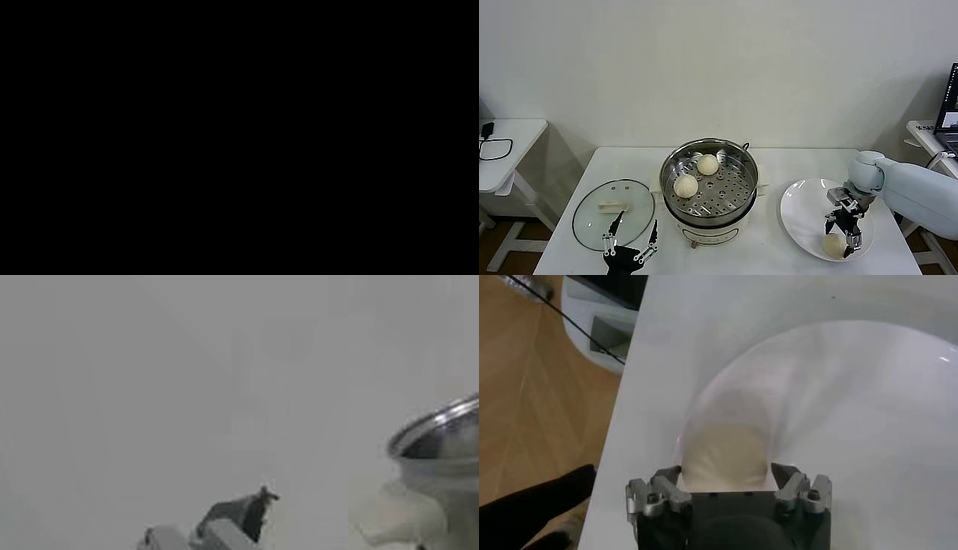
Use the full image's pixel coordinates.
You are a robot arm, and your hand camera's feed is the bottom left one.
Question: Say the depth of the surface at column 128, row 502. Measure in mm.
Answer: 737 millimetres.

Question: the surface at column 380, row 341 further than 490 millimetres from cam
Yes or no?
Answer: Yes.

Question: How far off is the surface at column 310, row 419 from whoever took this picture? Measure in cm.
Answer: 69.9 centimetres.

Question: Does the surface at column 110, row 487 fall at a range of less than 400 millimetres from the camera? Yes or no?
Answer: No.

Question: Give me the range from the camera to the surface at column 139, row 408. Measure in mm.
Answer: 718 millimetres.

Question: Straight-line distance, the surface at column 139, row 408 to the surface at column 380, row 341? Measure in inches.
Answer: 11.3 inches.

